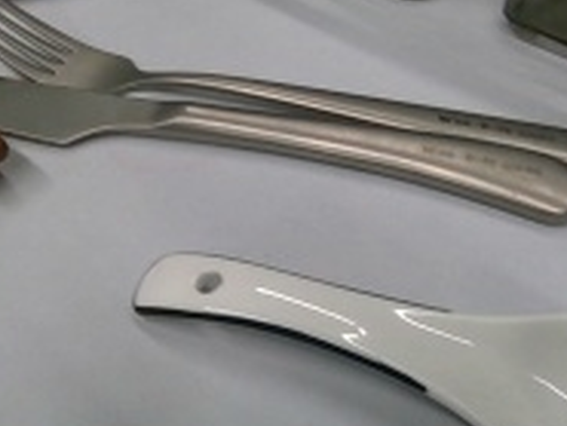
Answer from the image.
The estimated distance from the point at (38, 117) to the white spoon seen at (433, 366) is 130 millimeters.
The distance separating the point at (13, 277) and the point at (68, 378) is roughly 33 millimeters.
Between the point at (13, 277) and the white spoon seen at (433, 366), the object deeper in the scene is the point at (13, 277).
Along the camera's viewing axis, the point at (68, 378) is 142 millimeters out.
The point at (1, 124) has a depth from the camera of 191 millimeters.
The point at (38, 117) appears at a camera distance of 191 millimeters.
